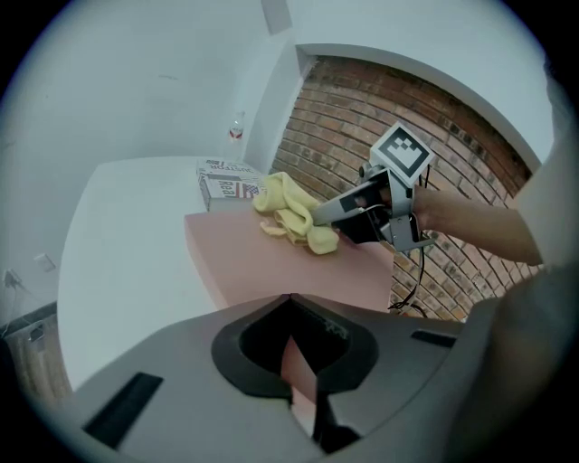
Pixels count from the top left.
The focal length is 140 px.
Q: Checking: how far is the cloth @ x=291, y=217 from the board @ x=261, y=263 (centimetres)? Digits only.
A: 7.4
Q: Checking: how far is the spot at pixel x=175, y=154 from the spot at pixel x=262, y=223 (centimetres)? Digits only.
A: 59.0
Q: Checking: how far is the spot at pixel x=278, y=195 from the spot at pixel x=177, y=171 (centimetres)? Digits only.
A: 37.2
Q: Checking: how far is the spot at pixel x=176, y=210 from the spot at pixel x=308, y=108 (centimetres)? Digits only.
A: 74.3
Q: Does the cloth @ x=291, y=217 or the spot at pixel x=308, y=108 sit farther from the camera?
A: spot at pixel x=308, y=108
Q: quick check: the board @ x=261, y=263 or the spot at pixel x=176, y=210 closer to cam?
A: board @ x=261, y=263
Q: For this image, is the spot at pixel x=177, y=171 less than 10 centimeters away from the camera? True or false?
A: False
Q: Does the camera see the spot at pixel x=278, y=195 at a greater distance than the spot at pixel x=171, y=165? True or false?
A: False
